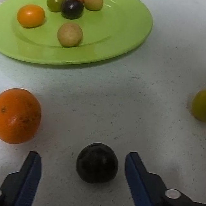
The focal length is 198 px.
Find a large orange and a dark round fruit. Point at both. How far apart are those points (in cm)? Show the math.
Large orange: at (15, 115), depth ≈ 12.7 cm
Dark round fruit: at (97, 163), depth ≈ 11.8 cm
Offset across the image ≈ 6.1 cm
Depth offset = 12.7 - 11.8 = 0.9 cm
Distance = √(offset across the image² + depth offset²) = √(6.1² + 0.9²) = 6.2 cm
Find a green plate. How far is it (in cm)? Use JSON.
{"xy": [118, 43], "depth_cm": 19.8}
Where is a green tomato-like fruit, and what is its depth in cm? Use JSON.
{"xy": [204, 105], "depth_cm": 14.5}
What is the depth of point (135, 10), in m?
0.242
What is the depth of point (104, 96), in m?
0.175
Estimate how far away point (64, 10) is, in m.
0.231
